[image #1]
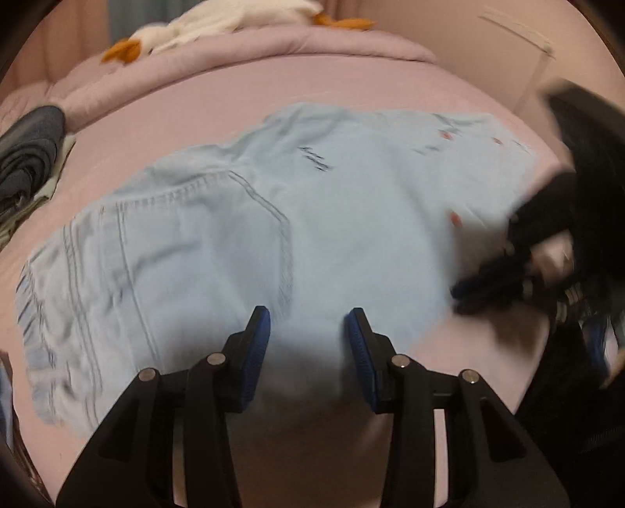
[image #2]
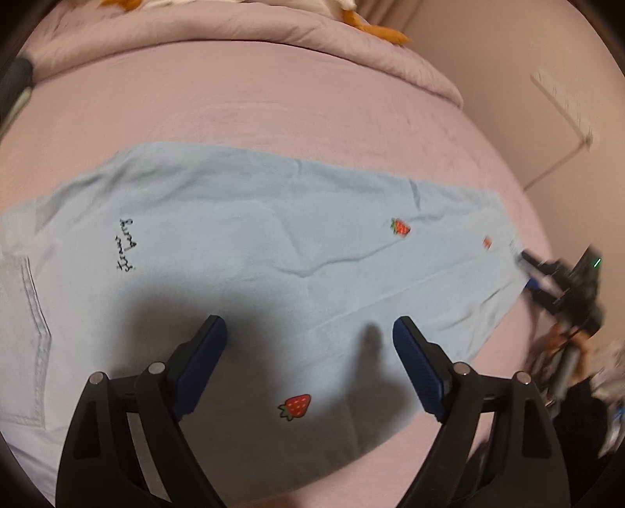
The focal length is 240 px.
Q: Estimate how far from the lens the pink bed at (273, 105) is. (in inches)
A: 8.3
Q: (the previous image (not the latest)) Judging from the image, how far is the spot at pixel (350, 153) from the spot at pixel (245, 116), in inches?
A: 5.3
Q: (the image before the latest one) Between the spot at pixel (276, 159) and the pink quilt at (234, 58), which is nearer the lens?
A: spot at pixel (276, 159)
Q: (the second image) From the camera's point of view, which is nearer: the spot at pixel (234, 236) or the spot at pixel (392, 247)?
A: spot at pixel (234, 236)
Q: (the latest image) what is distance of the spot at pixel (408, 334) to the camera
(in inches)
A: 3.7
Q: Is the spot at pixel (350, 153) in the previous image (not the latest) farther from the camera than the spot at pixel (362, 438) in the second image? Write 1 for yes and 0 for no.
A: 1
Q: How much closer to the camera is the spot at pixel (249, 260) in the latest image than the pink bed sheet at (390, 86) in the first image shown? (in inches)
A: 9.0
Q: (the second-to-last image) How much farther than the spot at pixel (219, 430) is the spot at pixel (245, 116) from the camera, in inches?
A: 7.3
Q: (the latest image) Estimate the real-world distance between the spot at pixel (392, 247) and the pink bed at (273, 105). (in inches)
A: 7.2
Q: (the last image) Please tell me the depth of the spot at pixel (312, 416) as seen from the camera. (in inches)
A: 3.8
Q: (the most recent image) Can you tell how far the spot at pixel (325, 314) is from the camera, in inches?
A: 4.9
